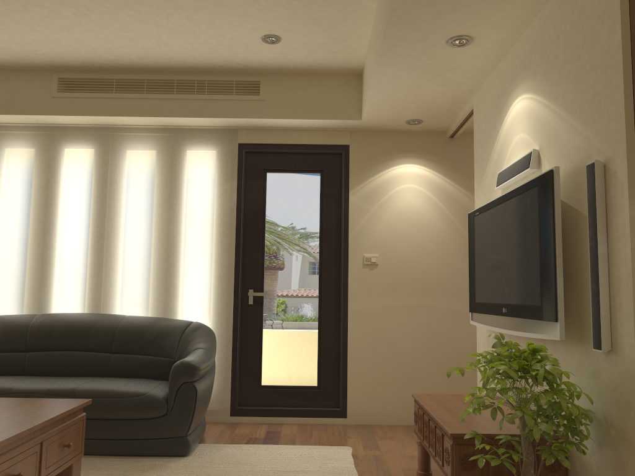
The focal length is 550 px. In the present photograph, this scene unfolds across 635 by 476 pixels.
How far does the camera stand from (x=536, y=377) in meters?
2.16

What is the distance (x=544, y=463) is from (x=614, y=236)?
109 cm

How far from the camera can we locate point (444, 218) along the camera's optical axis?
16.2ft

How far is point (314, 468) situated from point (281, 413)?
1.27m

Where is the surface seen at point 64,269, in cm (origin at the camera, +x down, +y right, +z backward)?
(28, -224, -485)

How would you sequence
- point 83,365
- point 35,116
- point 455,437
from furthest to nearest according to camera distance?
point 35,116 → point 83,365 → point 455,437

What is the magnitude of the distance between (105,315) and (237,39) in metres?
2.46

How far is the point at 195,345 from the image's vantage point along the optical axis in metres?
4.37

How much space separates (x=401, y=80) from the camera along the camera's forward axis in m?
3.83

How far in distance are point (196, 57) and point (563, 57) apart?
290cm

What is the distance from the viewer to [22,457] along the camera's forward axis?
98.2 inches

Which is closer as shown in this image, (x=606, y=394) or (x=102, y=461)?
(x=606, y=394)

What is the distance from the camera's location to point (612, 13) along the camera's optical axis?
85.3 inches

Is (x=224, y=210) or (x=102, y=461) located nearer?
(x=102, y=461)

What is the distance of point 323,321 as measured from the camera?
191 inches

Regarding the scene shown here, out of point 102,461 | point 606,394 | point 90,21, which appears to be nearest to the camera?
point 606,394

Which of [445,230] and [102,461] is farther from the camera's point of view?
[445,230]

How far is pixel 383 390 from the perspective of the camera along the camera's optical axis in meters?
4.77

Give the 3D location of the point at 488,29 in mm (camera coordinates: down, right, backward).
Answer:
(-1168, 960, -3079)

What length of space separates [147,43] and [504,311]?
3217 mm

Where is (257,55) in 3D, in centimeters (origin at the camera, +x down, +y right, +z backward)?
(-146, -48, -439)

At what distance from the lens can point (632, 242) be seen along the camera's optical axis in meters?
2.02

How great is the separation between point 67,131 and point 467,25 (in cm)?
366
